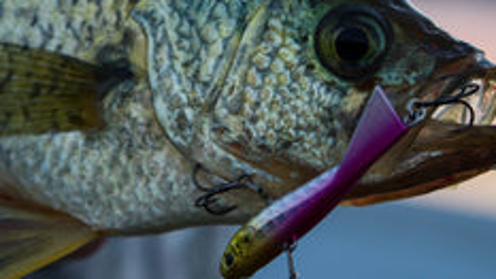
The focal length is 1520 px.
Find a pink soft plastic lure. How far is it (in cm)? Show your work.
Pixel: (313, 194)
Edge pixels: (226, 277), (397, 113)
Apparent size = √((397 - 226)² + (277 - 113)²) = 237 px
True size ≈ 4.8 cm
Depth = focal length × true size / apparent size = 1520 × 4.8 / 237 = 30.8 cm
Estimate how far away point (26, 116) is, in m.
0.353
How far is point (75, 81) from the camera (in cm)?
34.2
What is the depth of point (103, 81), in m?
0.343
